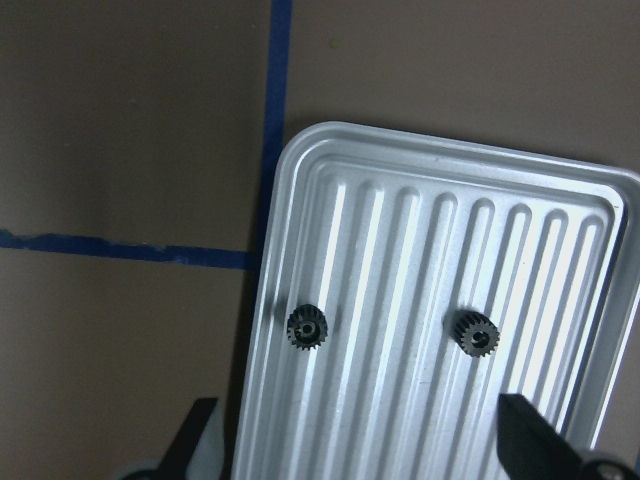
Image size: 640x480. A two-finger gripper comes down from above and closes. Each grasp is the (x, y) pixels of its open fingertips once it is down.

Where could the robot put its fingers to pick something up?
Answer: [[268, 323], [346, 324]]

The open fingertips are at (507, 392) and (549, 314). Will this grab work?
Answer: No

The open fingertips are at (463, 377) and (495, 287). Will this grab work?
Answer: Yes

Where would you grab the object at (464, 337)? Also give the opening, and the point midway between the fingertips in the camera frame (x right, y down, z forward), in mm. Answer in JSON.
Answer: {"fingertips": [[443, 357], [505, 305]], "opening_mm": 43, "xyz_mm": [82, 50, 252]}

